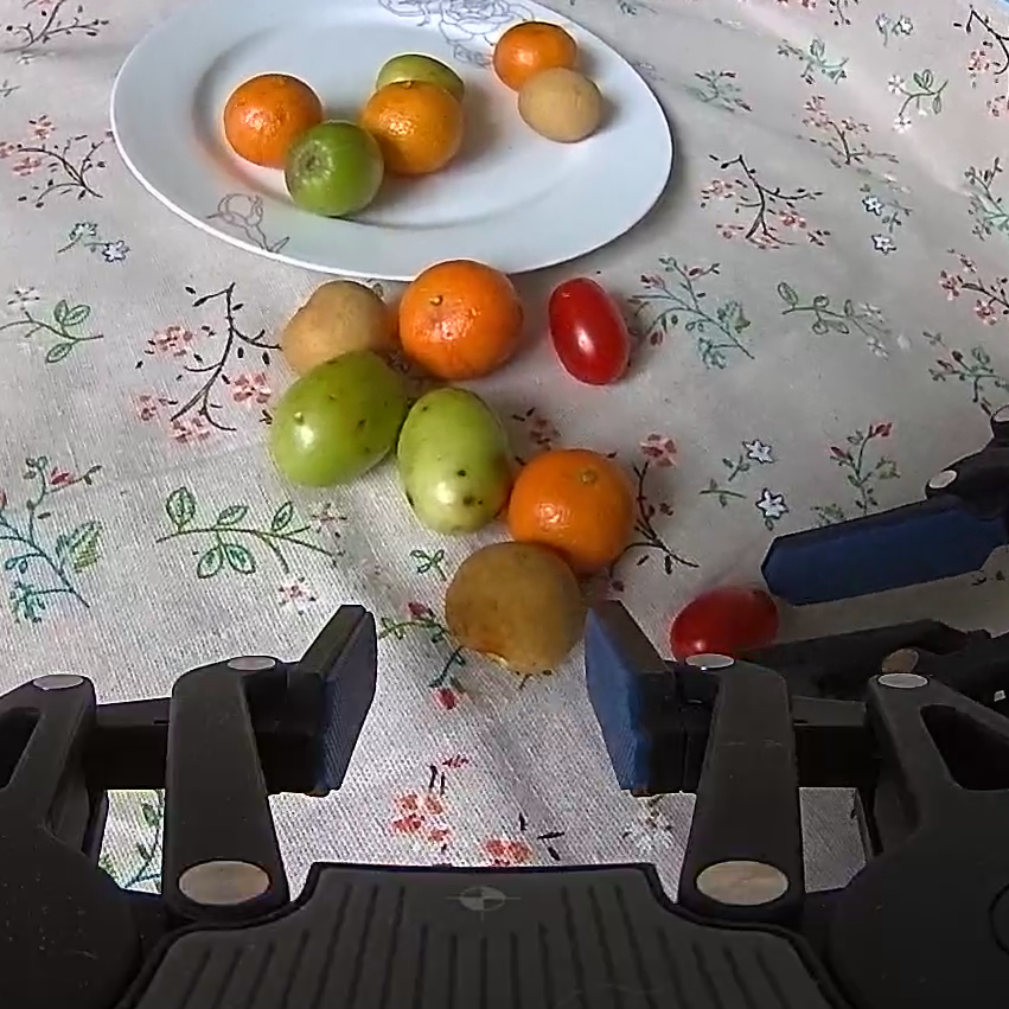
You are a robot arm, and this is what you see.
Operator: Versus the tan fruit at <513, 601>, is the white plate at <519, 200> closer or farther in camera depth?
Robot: farther
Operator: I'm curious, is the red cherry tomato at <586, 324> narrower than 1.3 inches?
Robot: yes
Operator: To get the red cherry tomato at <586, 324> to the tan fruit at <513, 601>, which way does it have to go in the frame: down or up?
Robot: down
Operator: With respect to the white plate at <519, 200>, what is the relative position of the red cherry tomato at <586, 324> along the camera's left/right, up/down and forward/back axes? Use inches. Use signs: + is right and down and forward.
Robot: +0.6, +1.8, -1.9
